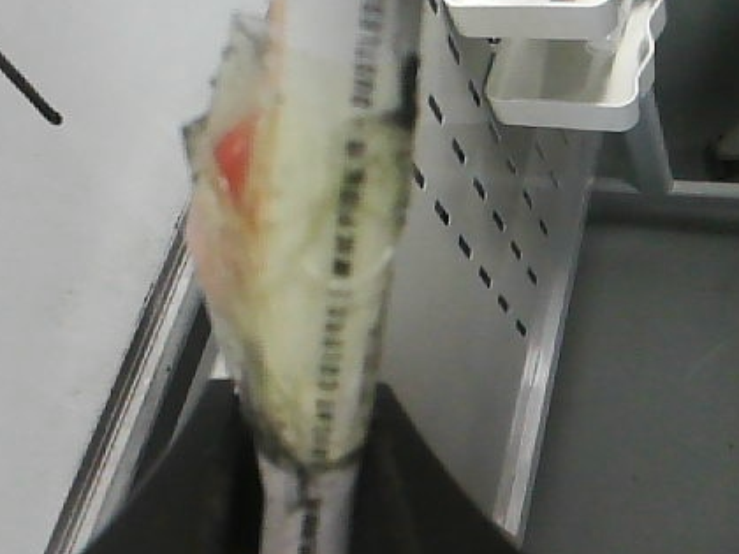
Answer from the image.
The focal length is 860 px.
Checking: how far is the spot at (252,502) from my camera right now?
3.8 inches
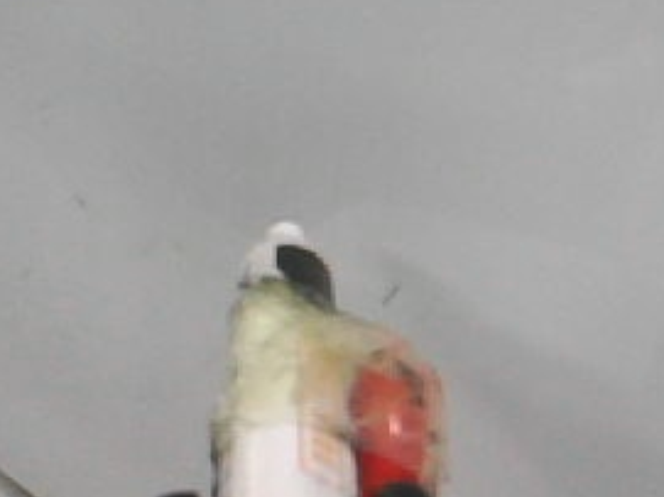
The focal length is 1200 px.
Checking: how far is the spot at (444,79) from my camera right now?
8.8 inches
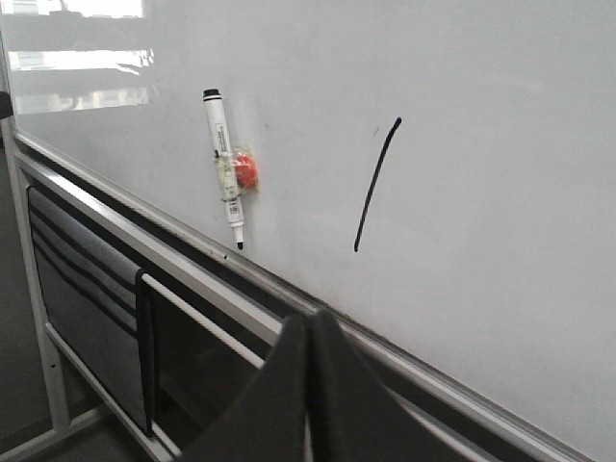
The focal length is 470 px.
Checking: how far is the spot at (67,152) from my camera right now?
27.0 inches
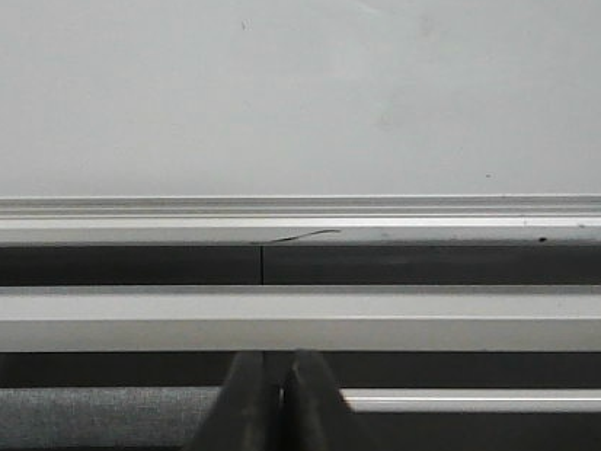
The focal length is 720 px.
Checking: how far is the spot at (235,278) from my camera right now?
11.4 inches
